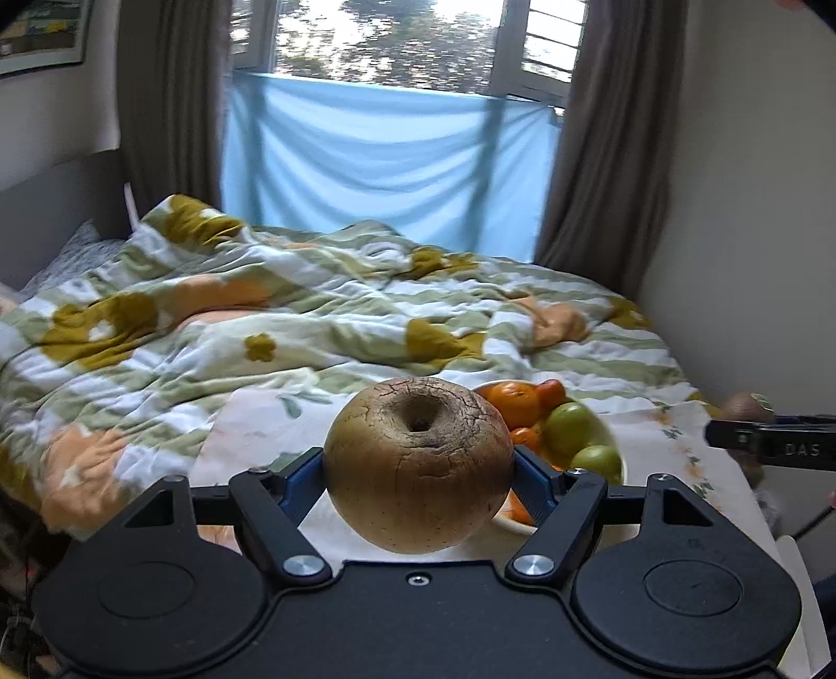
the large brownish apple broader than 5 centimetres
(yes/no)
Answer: yes
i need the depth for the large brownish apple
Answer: ~11.3 centimetres
